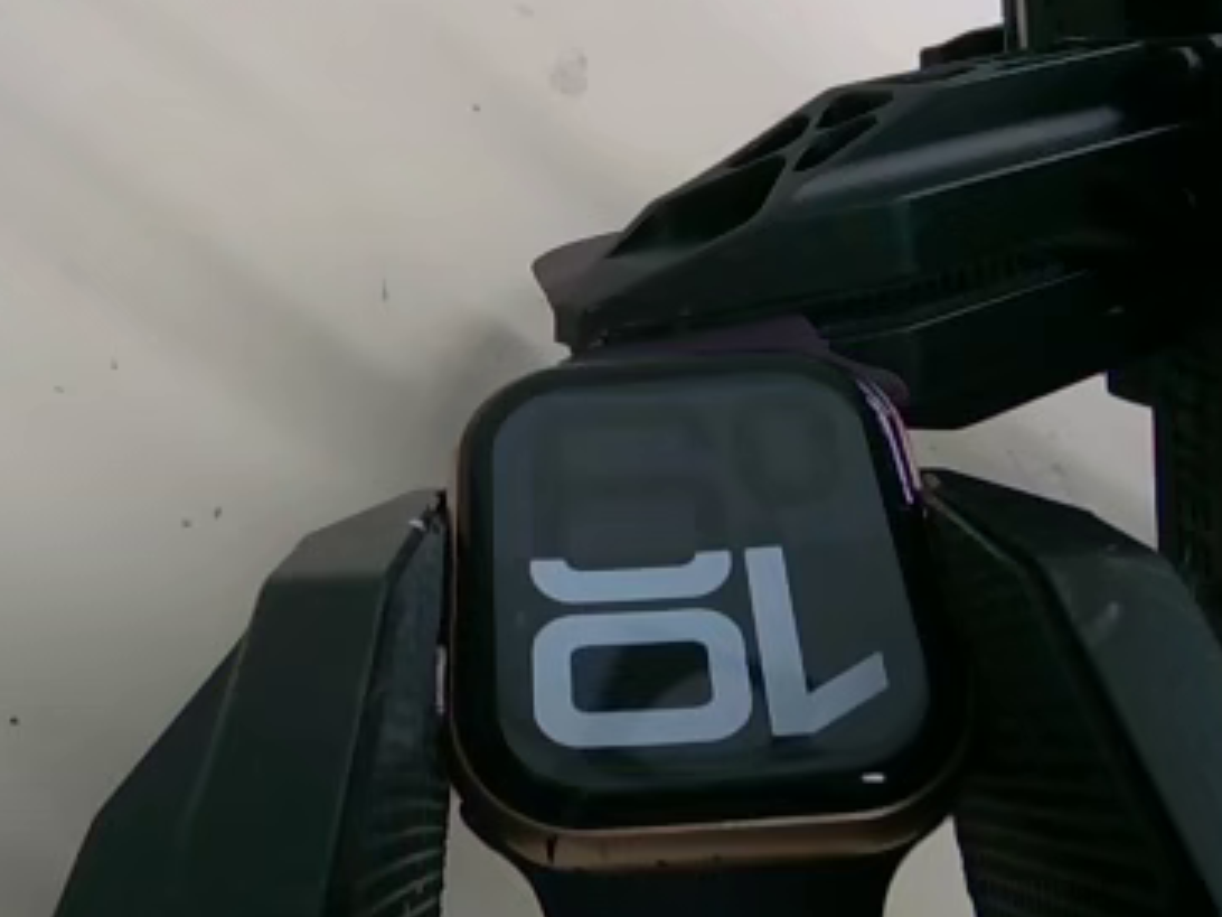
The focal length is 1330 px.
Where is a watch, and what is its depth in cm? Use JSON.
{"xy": [703, 683], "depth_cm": 8.6}
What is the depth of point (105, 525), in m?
0.177
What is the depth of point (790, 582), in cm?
9.0
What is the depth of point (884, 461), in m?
0.097
